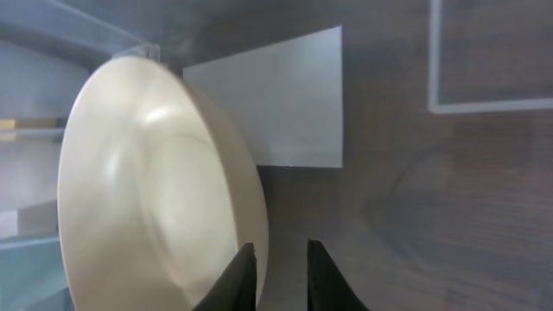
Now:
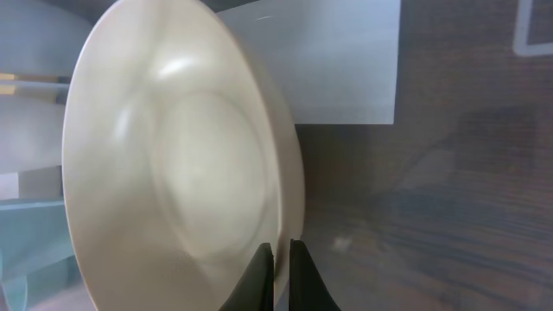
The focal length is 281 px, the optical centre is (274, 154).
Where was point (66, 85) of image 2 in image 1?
[62, 126]
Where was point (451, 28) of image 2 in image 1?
[381, 87]
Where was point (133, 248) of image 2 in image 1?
[122, 279]
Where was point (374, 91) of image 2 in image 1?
[324, 138]
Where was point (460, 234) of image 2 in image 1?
[400, 265]
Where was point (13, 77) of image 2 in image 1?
[13, 124]
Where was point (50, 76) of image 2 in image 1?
[48, 118]
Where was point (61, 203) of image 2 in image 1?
[57, 238]
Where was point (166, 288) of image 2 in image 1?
out of view
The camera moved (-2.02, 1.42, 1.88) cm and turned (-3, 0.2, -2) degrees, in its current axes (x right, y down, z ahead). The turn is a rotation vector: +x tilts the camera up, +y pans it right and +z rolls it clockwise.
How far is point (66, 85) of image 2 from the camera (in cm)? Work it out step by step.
Match in image 1: (62, 126)
Lens distortion: small
With the camera's turn undone = (62, 126) rotated by (3, -0.2, 2) degrees = (60, 103)
Disparity in y = 103 − 85 = 18 px
Pixels from centre = 103 − 154 = -51 px
Depth = (focal length × move down − pixels from centre × move ahead) / disparity = (281 × 1.42 − (-51) × 1.88) / 18 = (399.02 − (-95.88)) / 18 = 494.9 / 18 = 27.5 cm
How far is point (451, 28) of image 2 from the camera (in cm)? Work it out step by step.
Match in image 1: (381, 87)
Lens distortion: small
With the camera's turn undone = (381, 87) rotated by (3, -0.2, 2) degrees = (384, 75)
Disparity in x = 384 − 451 = -67 px
Pixels from centre = 384 − 274 = 110 px
Depth = (focal length × move right − pixels from centre × move ahead) / disparity = (281 × (-2.02) − 110 × 1.88) / (-67) = (-567.62 − 206.8) / (-67) = -774.42 / (-67) = 11.6 cm
